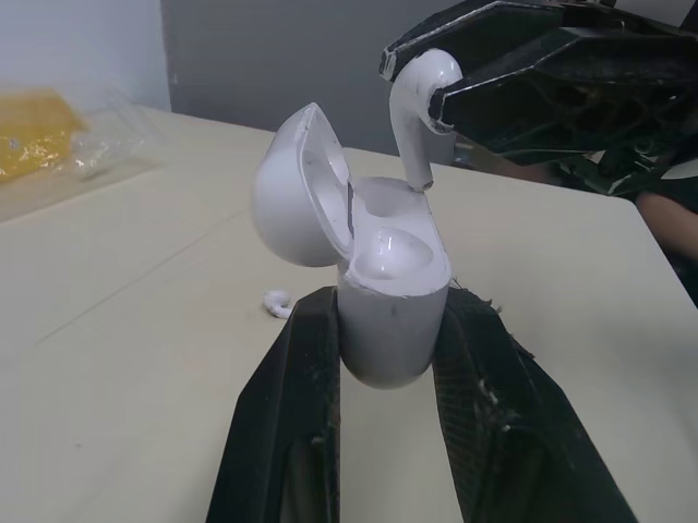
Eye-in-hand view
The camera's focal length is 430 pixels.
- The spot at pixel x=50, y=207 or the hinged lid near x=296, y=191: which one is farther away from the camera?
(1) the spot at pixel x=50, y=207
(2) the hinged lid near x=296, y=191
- 1
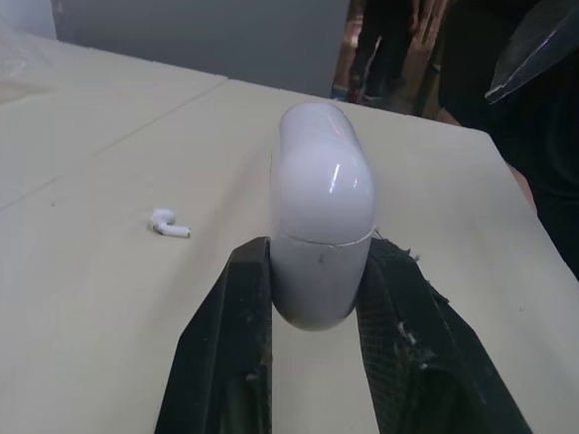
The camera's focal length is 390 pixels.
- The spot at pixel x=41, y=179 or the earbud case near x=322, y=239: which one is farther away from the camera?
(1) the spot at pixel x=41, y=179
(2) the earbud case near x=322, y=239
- 1
